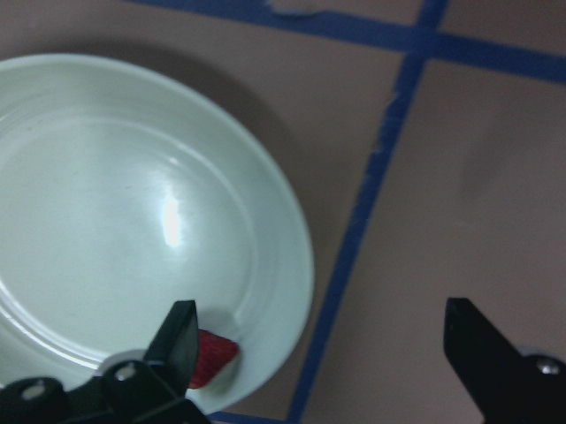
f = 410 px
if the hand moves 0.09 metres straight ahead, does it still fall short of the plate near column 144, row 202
No.
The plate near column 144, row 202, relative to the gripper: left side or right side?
Left.
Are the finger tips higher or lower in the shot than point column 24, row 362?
Higher.
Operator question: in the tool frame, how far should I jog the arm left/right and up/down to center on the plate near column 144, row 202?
Left: 0.082 metres and up: 0.034 metres.
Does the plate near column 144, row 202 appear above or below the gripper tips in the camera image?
Above.
